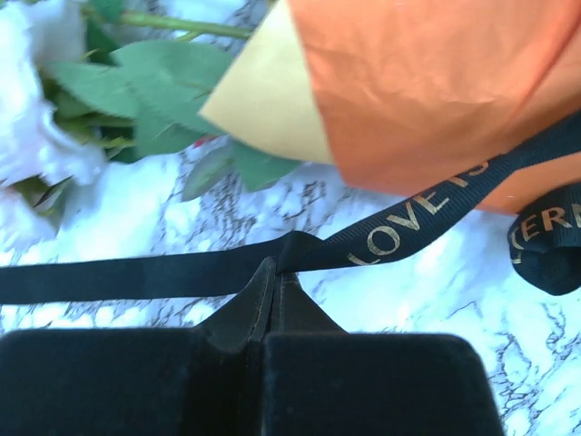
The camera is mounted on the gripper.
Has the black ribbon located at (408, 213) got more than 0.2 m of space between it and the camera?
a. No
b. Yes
a. No
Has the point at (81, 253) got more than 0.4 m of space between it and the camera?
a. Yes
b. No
b. No
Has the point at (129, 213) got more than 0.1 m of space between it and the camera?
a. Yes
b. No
a. Yes
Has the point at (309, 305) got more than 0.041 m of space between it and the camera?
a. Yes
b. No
a. Yes
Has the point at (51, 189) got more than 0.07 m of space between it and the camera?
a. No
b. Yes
b. Yes
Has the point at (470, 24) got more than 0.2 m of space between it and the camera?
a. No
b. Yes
a. No
